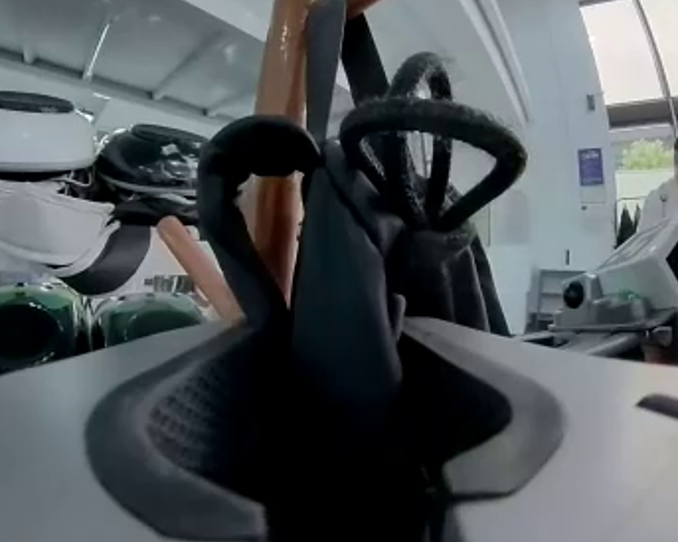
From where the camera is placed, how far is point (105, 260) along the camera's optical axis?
30.2 centimetres

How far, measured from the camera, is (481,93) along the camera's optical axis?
7.206 feet

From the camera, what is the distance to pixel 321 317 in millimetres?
92

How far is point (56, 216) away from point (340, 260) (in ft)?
1.110

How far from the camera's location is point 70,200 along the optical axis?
261mm

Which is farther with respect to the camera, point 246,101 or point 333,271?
point 246,101

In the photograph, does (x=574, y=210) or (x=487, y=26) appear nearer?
(x=487, y=26)

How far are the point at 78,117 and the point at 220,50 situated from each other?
332mm

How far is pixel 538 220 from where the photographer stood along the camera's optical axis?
3422 mm

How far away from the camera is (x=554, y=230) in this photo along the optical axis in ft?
10.959

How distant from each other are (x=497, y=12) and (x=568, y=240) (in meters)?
2.923

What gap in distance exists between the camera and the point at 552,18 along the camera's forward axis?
257.6 cm

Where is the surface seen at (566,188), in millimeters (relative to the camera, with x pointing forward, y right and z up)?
(3170, 2879, 850)

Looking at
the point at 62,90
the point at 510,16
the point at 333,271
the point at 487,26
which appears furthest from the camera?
the point at 510,16

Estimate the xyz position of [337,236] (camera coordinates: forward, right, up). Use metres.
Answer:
(0.089, -0.001, 0.010)

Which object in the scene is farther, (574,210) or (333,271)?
(574,210)

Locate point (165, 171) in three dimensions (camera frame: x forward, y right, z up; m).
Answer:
(0.464, -0.313, 0.163)

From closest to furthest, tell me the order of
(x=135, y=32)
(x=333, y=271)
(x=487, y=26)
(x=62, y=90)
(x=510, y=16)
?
(x=333, y=271) < (x=135, y=32) < (x=62, y=90) < (x=487, y=26) < (x=510, y=16)

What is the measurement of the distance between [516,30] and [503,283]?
3.489 m

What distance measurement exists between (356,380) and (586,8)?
5270 millimetres

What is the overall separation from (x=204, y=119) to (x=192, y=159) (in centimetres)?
62.3

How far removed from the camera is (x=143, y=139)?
475mm

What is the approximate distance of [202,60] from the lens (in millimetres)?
553
